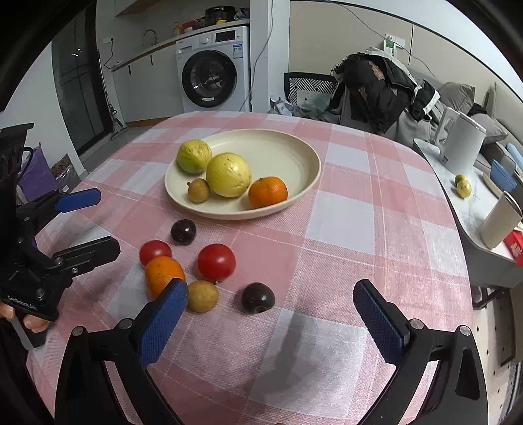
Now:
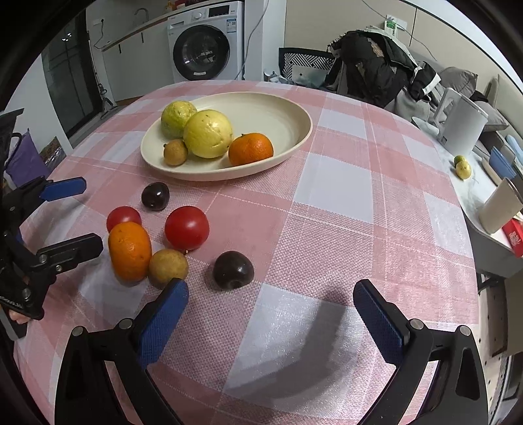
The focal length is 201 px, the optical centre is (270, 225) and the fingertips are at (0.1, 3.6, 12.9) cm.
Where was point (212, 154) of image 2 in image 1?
[233, 194]
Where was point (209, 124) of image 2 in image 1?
[230, 167]
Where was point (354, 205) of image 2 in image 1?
[358, 239]
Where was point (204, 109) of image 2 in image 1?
[221, 148]
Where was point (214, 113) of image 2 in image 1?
[234, 157]
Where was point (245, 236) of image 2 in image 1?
[266, 269]
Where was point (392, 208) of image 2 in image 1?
[391, 239]
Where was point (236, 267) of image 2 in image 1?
[261, 296]
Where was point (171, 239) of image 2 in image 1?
[203, 272]
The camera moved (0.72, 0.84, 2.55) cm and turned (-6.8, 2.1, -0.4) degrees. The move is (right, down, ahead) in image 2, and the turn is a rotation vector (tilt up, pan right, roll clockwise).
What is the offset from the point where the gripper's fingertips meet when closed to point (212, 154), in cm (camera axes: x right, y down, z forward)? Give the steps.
Same point in image 1: (233, 194)
Lens distortion: too large to triangulate
Estimated depth ~ 16.2 cm
Right of the camera ~ -5.1 cm
Down from the camera ~ -6.3 cm
Offset = (right, down, depth) - fingertips = (-5.1, -6.3, 16.2) - (0.1, 3.6, 12.9) = (-5.2, -9.9, 3.3) cm
If I closed now, would that point be between the fingertips? no
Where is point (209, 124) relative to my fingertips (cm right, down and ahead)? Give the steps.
Same point in image 1: (230, 167)
Lens distortion: too large to triangulate
Estimated depth ~ 14.4 cm
Right of the camera ~ -5.1 cm
Down from the camera ~ -8.4 cm
Offset = (right, down, depth) - fingertips = (-5.1, -8.4, 14.4) - (0.1, 3.6, 12.9) = (-5.2, -12.0, 1.5) cm
If I closed now, would that point be between the fingertips? no
